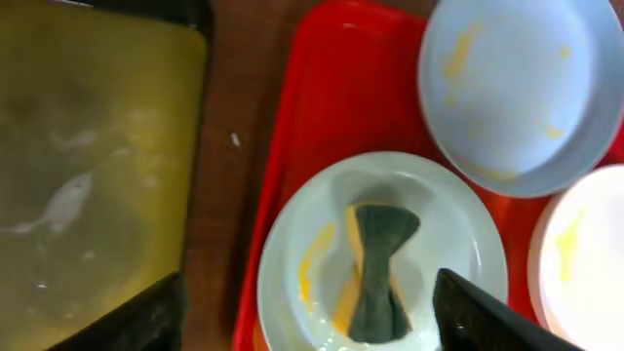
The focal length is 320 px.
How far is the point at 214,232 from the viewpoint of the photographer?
0.736 feet

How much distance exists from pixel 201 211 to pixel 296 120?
96mm

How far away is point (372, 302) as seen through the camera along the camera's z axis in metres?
0.208

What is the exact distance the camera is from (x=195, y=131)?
22.7 centimetres

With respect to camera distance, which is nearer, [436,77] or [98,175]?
[98,175]

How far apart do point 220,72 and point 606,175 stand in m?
0.336

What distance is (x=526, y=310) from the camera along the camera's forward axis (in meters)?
0.267

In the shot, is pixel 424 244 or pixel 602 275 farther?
pixel 602 275

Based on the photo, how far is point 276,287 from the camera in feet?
0.719

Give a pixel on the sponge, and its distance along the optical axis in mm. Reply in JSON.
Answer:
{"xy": [375, 273], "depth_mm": 215}

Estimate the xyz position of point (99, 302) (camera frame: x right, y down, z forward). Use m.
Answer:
(-0.140, 0.083, 0.205)

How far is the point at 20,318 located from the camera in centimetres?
19.6

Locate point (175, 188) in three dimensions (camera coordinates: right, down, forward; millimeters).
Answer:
(-97, 9, 221)

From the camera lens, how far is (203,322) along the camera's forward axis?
0.217 m

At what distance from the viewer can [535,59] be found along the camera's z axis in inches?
10.70

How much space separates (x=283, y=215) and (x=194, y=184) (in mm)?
67

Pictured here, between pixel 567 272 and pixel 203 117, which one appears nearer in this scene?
pixel 203 117

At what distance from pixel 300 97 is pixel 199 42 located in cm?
8.5
